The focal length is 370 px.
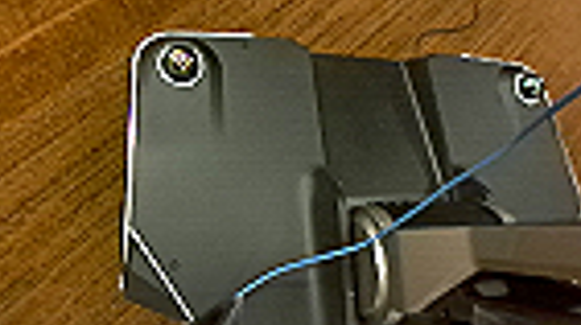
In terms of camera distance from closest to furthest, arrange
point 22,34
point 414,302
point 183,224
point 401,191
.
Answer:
point 414,302, point 183,224, point 401,191, point 22,34

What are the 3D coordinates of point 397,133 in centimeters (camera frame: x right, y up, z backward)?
(15.5, 4.2, -53.9)

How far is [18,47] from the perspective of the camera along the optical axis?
69.1 cm

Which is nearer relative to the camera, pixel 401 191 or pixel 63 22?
pixel 401 191

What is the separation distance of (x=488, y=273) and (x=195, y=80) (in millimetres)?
355

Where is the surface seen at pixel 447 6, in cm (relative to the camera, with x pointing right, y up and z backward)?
(42.2, 42.2, -99.3)

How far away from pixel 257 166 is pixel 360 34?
1.956 feet

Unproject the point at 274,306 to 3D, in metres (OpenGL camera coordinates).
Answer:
(-0.017, -0.147, -0.385)

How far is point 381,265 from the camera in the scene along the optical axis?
34.8cm

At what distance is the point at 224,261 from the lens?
39.1 cm

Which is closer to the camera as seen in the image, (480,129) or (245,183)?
(245,183)

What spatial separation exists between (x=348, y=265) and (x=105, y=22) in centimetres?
66.7

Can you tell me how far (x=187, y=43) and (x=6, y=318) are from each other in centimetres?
55.0

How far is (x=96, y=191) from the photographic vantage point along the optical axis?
2.238 ft

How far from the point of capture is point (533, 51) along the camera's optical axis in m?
1.045

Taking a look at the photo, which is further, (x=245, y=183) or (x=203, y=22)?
(x=203, y=22)

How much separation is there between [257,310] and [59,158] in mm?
506

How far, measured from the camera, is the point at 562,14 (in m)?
1.115

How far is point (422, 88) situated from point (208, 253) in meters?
0.391

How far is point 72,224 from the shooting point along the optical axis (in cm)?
65.6

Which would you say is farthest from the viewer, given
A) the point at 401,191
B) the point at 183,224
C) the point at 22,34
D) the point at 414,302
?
the point at 22,34

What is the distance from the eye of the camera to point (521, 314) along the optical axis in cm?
22.6

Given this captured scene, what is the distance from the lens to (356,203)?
0.487 metres
